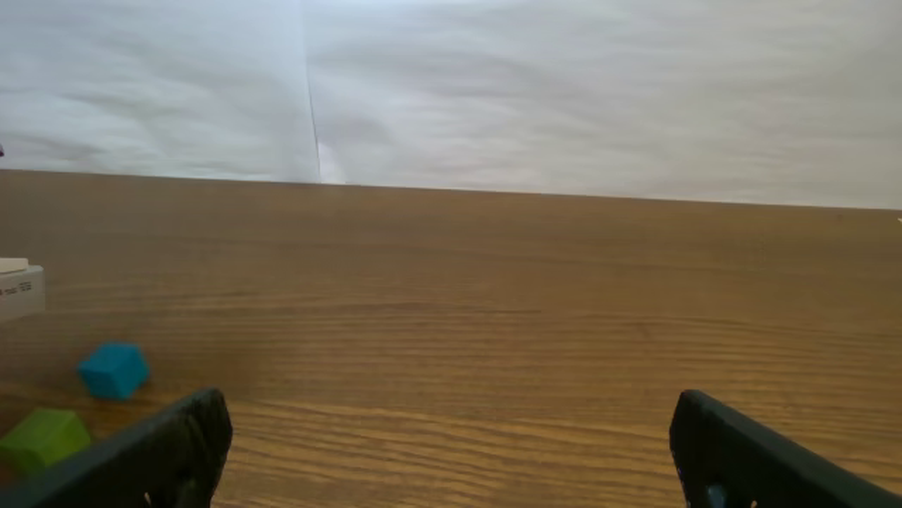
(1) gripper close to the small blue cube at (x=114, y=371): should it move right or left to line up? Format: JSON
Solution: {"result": "left"}
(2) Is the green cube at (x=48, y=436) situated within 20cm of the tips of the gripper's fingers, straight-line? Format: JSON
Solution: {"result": false}
